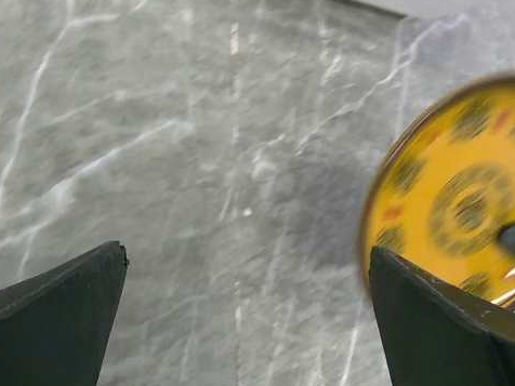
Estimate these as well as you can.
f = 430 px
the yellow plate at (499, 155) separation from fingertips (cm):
15.8
